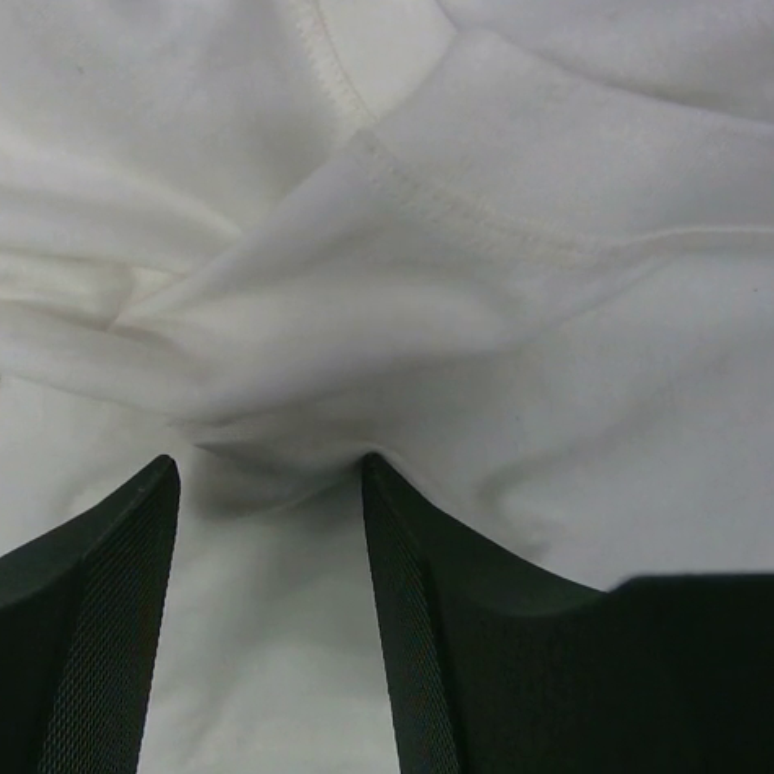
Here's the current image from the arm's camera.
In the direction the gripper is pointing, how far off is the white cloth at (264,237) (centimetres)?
3.3 cm
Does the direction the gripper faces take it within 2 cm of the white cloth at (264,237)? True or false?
false
